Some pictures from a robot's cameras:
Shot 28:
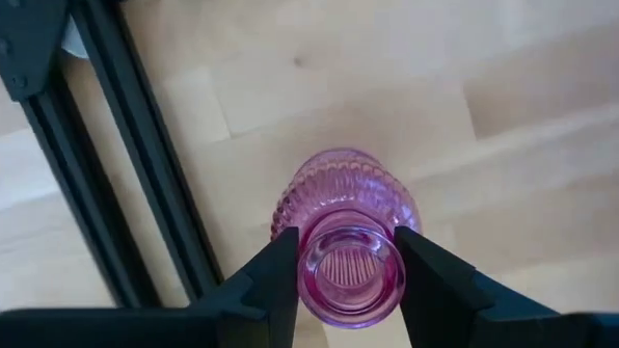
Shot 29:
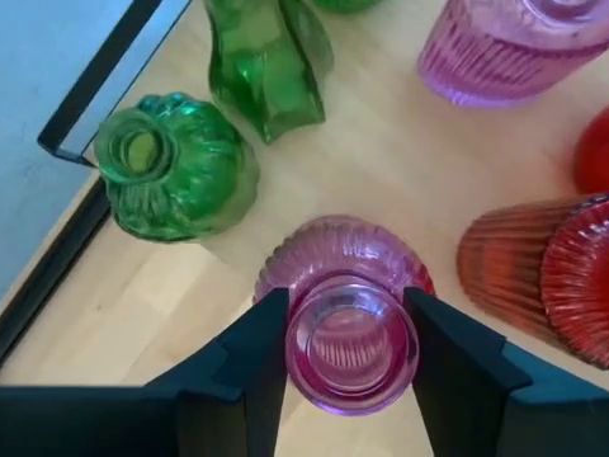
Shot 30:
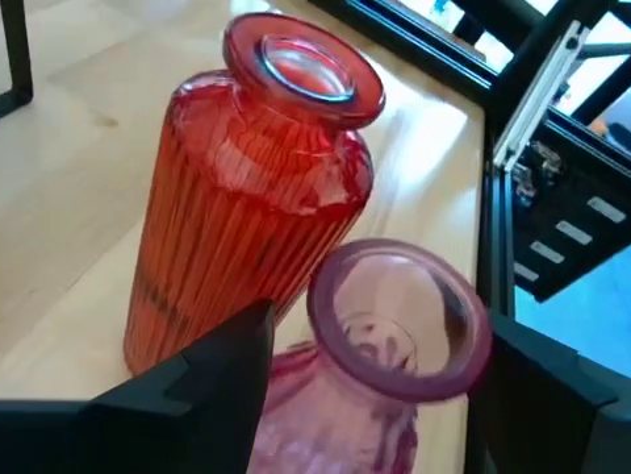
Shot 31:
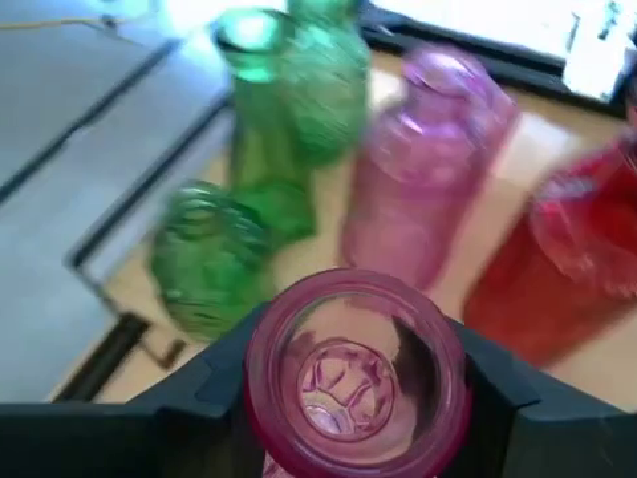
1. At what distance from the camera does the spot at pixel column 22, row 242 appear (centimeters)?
142.0 cm.
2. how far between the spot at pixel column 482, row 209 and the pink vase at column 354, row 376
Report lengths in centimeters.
23.7 cm.
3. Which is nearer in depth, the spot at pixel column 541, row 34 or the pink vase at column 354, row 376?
The pink vase at column 354, row 376.
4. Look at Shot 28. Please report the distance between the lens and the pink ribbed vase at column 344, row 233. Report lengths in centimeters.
9.4 cm.
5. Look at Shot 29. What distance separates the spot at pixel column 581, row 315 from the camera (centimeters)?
12.2 cm.
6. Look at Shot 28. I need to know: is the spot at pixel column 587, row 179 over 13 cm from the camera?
Yep.
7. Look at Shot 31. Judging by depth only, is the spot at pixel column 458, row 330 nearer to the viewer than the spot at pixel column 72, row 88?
Yep.
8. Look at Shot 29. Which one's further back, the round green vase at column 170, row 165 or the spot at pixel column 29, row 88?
The spot at pixel column 29, row 88.
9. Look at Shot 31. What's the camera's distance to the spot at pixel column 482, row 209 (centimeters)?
28.4 cm.
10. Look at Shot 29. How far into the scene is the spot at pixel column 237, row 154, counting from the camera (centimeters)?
18.4 cm.
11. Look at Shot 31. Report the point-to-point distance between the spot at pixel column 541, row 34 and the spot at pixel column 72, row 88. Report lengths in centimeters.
195.5 cm.
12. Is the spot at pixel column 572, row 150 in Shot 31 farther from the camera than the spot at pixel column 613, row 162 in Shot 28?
Yep.
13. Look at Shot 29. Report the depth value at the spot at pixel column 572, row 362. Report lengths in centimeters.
20.7 cm.
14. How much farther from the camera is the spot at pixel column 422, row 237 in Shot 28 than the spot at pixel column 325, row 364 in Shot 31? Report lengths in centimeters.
2.0 cm.
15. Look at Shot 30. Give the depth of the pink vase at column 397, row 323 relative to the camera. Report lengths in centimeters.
8.4 cm.
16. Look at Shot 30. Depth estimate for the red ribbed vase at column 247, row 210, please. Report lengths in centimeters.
8.5 cm.
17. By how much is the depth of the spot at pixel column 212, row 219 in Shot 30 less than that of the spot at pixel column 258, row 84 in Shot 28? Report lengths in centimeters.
12.1 cm.
